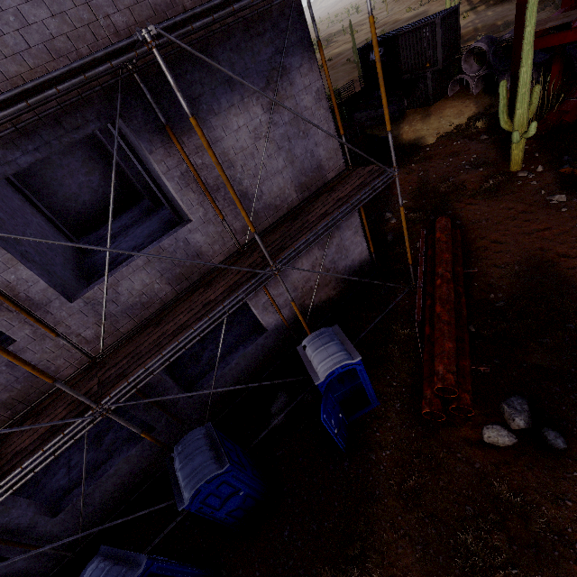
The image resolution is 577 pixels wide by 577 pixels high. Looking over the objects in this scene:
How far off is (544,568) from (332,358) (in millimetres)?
4676

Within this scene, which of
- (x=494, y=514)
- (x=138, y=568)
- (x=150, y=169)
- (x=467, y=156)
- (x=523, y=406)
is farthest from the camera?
(x=467, y=156)

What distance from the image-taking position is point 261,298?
830 cm

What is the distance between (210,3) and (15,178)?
14687mm

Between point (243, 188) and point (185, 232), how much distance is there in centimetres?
172

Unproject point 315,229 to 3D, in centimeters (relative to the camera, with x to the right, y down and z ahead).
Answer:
(60, -133, 649)

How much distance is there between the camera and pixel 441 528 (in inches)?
215

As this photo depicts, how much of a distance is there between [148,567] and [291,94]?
9.90 metres

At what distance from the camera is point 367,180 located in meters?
7.16

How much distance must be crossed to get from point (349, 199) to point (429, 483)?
6.41 metres

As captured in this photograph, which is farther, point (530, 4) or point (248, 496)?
point (530, 4)

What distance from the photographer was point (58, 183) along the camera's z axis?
14008 millimetres

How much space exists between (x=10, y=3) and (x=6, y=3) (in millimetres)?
41

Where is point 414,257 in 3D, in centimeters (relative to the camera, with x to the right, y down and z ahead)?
(471, -116, 1080)

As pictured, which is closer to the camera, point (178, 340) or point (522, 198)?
point (178, 340)

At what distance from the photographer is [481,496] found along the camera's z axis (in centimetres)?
555

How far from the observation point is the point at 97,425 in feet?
33.6

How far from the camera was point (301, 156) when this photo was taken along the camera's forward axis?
746cm

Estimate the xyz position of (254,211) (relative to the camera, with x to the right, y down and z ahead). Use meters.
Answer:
(-0.85, -1.93, 7.24)

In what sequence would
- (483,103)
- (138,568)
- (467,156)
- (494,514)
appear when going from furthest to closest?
(483,103)
(467,156)
(494,514)
(138,568)

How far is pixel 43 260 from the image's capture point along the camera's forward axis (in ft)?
24.5

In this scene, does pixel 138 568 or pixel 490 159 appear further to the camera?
pixel 490 159

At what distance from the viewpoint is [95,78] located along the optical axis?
15.1 ft
